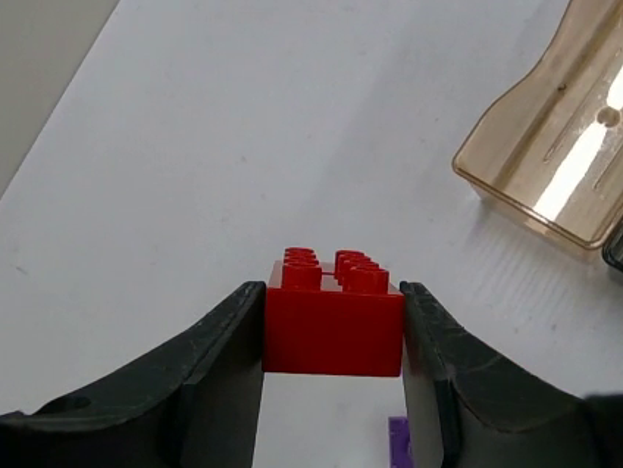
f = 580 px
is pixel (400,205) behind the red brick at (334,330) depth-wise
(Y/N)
Y.
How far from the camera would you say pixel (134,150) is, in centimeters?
Approx. 45.2 cm.
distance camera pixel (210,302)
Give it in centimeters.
Approx. 39.3 cm.
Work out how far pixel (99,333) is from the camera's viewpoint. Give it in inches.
Approx. 16.9 in.
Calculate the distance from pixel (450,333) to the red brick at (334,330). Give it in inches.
Approx. 1.1 in.
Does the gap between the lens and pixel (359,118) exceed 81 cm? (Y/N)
N.
